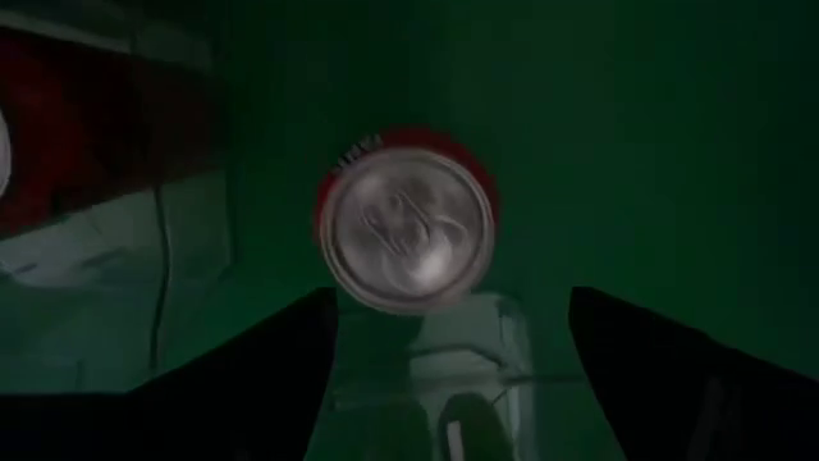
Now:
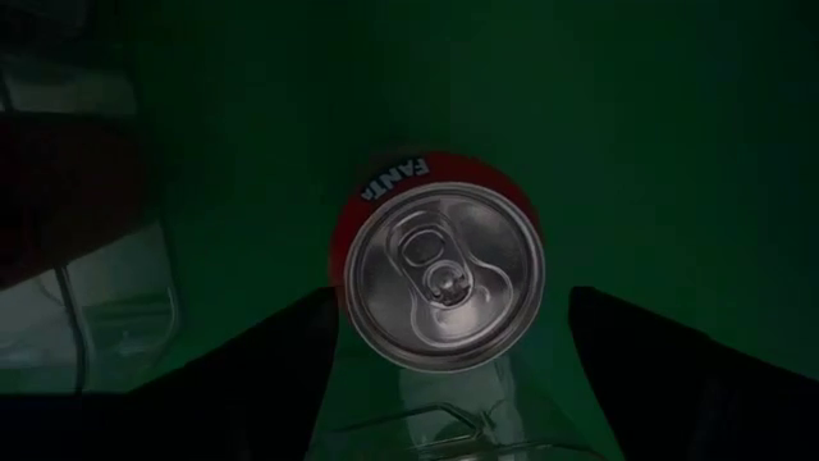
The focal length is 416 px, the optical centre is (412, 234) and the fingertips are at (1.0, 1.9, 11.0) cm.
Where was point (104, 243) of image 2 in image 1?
[189, 175]
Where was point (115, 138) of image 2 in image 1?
[202, 86]
